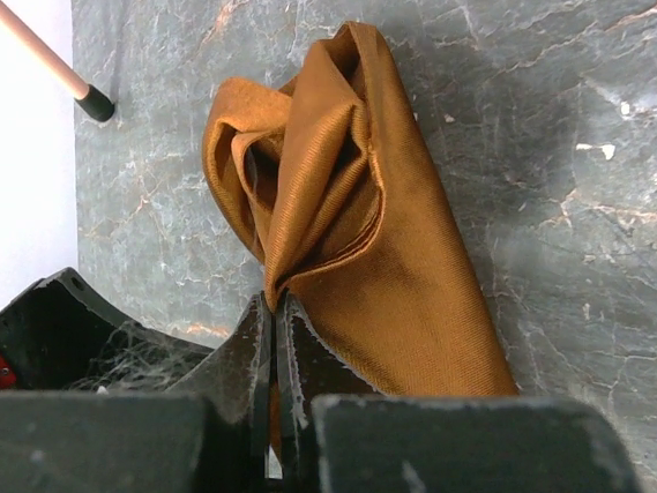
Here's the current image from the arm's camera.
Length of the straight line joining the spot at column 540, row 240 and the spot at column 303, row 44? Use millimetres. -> Approximately 125mm.
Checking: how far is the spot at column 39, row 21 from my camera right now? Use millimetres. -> Approximately 460mm.
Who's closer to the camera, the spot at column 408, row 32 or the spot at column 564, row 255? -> The spot at column 564, row 255.
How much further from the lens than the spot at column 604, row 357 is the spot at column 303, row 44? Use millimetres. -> Approximately 72mm.
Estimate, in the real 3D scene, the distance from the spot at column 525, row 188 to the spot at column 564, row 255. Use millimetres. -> Approximately 21mm.
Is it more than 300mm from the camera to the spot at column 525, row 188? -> No.
